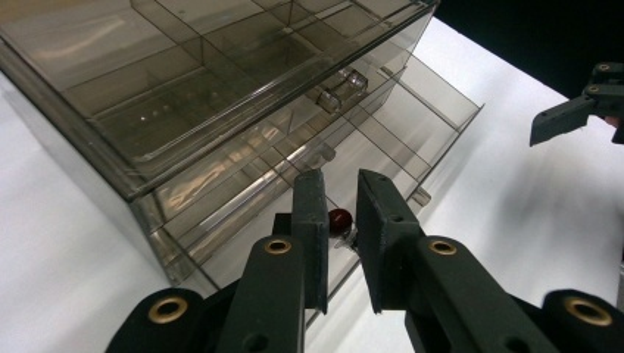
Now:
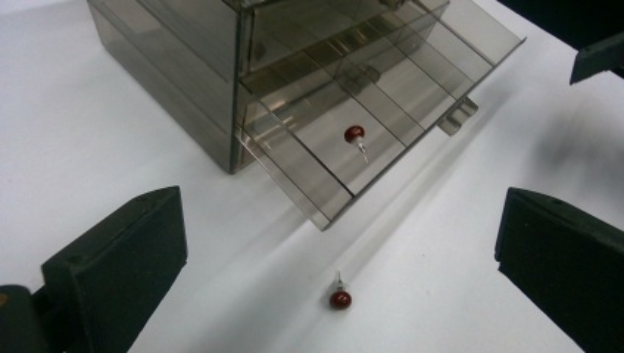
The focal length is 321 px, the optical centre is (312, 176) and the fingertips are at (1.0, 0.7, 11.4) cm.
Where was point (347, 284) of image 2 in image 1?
out of view
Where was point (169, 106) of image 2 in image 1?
[108, 214]
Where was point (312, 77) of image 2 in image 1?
[253, 185]
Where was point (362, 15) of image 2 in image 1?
[299, 120]
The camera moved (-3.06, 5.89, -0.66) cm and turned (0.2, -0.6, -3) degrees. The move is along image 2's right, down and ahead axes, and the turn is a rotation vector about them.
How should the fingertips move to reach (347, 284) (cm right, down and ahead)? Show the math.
Same point in image 1: out of view, so can't triangulate
Estimated depth ~ 17.5 cm
Right of the camera = (x - centre x) * depth / focal length = (347 - 312) * 17.5 / 321 = 1.9 cm
Down from the camera = (y - centre y) * depth / focal length = (284 - 176) * 17.5 / 321 = 5.9 cm
Offset = (right, down, depth) - fingertips = (1.9, 5.9, 17.5) - (1.0, 0.7, 11.4) = (0.9, 5.2, 6.1) cm
Between the fingers? no
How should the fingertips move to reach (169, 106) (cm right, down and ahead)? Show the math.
Same point in image 1: (108, 214)
Lens distortion: small
Without the rotation = (108, 214) rotated by (-0.2, 0.6, 3) degrees = (111, 204)
Disparity in y = 204 - 106 = 98 px
Pixels from centre = 204 - 176 = 28 px
Depth = (focal length * move down - pixels from centre * move ahead) / disparity = (321 * 5.89 - 28 * (-0.66)) / 98 = (1890.69 - (-18.48)) / 98 = 1909.17 / 98 = 19.5 cm
Right of the camera = (x - centre x) * depth / focal length = (169 - 312) * 19.5 / 321 = -8.7 cm
Down from the camera = (y - centre y) * depth / focal length = (106 - 176) * 19.5 / 321 = -4.3 cm
Offset = (right, down, depth) - fingertips = (-8.7, -4.3, 19.5) - (1.0, 0.7, 11.4) = (-9.7, -5.0, 8.1) cm
Between the fingers? no
